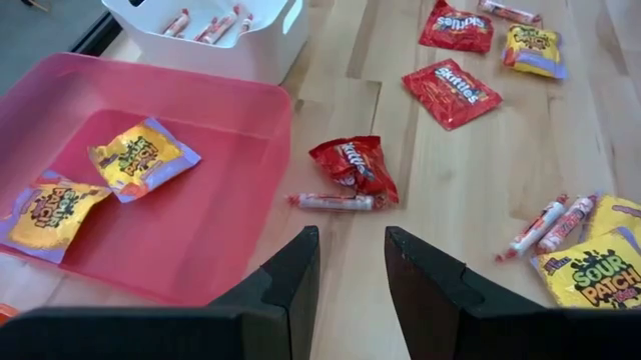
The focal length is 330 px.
Going by the picture alone, is the yellow packet seen at (588, 273) up or down from the red square packet seen at (457, 98)? One word. Down.
For alignment with the gripper, which side of the frame should the white bin seen at (252, 56) be shifted toward? Right.
Seen in the photo, is the red square packet seen at (457, 98) positioned left or right of the white bin seen at (252, 56)? Right.
